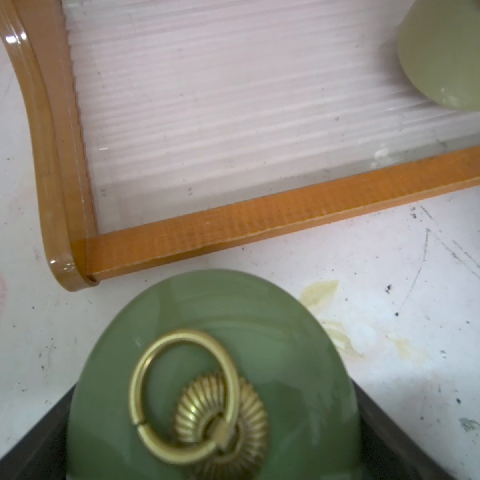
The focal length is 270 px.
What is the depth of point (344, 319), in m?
0.151
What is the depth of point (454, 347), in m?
0.151
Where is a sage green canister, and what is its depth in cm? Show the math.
Location: (275, 364)
Edge pixels: (81, 375), (347, 375)
Span in pixels = 347 - 81 = 266 px
Real span ≈ 6.8 cm
Distance from the camera = focal length × real span / span in pixels = 270 × 6.8 / 266 = 6.9 cm
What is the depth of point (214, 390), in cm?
6.1
